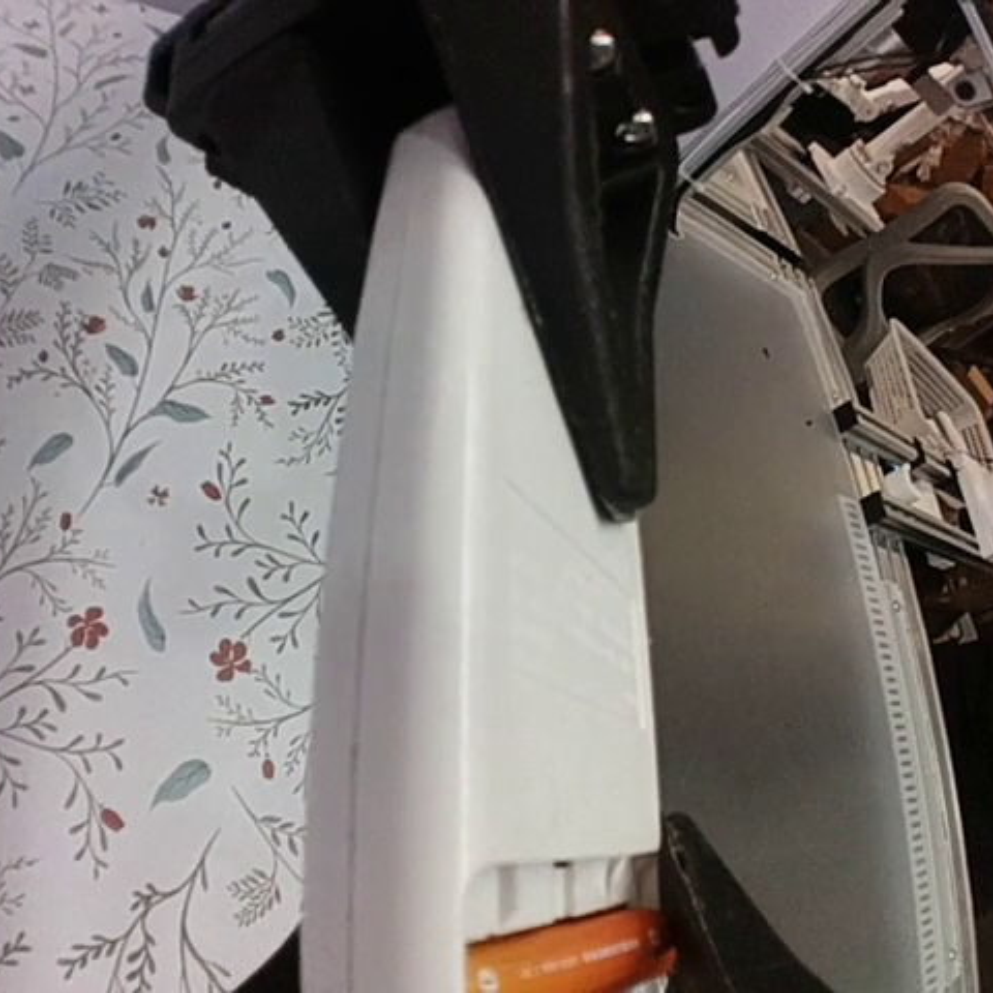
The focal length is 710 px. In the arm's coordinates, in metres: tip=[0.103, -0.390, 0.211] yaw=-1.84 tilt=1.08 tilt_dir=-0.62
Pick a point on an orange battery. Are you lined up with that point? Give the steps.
Orange battery: at (607, 952)
Where the gripper would land if lowered straight down: (246, 844)
Error right in the picture ≈ -0.010 m (measured in the arm's xy plane; from this camera angle, the point appears right of the landing spot)
Error up in the picture ≈ -0.013 m
Picture right, in the arm's axes = (cos(yaw), sin(yaw)) = (cos(-1.84), sin(-1.84)) = (-0.266, -0.964)
Picture up, in the arm's axes = (-sin(yaw), cos(yaw)) = (0.964, -0.266)
Move = error right * picture right + error up * picture up = -0.010 * (-0.266, -0.964) + (-0.013) * (0.964, -0.266) = (-0.010, 0.013) m
Target = tip + move = (0.103, -0.390) + (-0.010, 0.013) = (0.093, -0.377) m
Distance to move = sqrt((-0.010)^2 + 0.013^2) = 0.016 m
Lined up (within 0.02 m)? 0.016 < 0.02, so yes
